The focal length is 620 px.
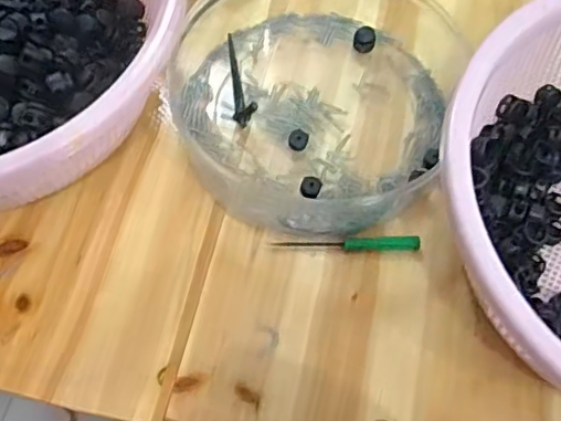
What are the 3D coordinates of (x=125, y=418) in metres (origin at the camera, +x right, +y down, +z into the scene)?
(-0.090, 0.121, 0.355)

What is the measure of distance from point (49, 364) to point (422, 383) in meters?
0.224

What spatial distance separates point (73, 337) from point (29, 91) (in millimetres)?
154

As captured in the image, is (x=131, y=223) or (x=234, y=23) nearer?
(x=131, y=223)

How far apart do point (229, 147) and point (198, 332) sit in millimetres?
132

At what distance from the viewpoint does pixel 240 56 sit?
0.466 meters

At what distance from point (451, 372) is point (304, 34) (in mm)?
273

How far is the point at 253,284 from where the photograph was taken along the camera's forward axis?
1.287ft

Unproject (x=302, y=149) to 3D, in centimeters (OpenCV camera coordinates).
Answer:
(1.5, -4.2, 42.8)

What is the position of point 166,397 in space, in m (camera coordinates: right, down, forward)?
(-0.068, 0.110, 0.362)

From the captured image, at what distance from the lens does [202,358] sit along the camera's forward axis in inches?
14.63

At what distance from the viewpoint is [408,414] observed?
1.181ft

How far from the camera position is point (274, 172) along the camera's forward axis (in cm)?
42.4

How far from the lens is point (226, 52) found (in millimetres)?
471

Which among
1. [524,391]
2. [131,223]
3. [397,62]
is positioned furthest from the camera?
[397,62]

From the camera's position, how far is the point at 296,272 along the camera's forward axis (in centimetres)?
39.6

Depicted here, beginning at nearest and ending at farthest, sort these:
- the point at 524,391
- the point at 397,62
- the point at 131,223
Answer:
the point at 524,391 → the point at 131,223 → the point at 397,62

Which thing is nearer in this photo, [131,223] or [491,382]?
[491,382]

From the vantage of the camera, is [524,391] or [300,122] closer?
[524,391]

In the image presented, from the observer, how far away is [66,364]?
0.367m

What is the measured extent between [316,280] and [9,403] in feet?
2.894

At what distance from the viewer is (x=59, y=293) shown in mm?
386

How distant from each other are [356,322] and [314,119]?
149 mm
